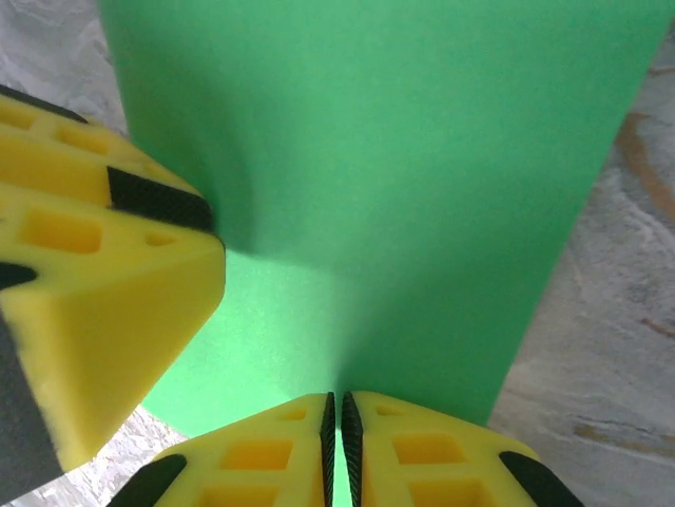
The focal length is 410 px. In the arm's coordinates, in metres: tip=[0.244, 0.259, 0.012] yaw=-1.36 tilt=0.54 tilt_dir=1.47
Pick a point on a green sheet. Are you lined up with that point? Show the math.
Green sheet: pixel (394, 157)
Going straight down, the gripper lands at: (344, 408)
Error right in the picture: about 0.011 m
Error up in the picture: about 0.056 m
Picture right, in the arm's axes = (cos(yaw), sin(yaw)) = (cos(-1.36), sin(-1.36)) = (0.209, -0.978)
Picture up, in the arm's axes = (-sin(yaw), cos(yaw)) = (0.978, 0.209)
Move = error right * picture right + error up * picture up = 0.011 * (0.209, -0.978) + 0.056 * (0.978, 0.209) = (0.057, 0.001) m
New position = tip + move = (0.244, 0.259) + (0.057, 0.001) = (0.301, 0.260) m
Distance to move = sqrt(0.057^2 + 0.001^2) = 0.057 m
Lined up (within 0.02 m)? 0.057 >= 0.02, so no
